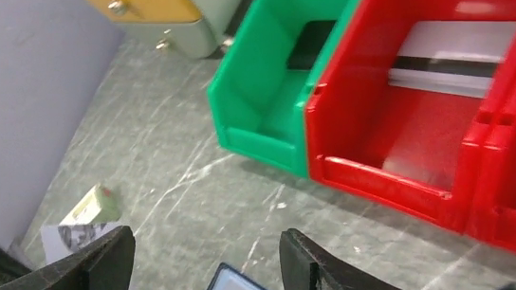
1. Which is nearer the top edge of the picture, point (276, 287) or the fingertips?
The fingertips are nearer the top of the picture than point (276, 287).
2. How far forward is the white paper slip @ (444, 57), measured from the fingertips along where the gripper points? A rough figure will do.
Roughly 190 millimetres.
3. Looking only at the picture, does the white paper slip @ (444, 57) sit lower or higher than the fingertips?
The white paper slip @ (444, 57) is higher in the picture.
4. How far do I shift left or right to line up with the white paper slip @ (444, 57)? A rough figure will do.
For the white paper slip @ (444, 57): 183 millimetres to the right.
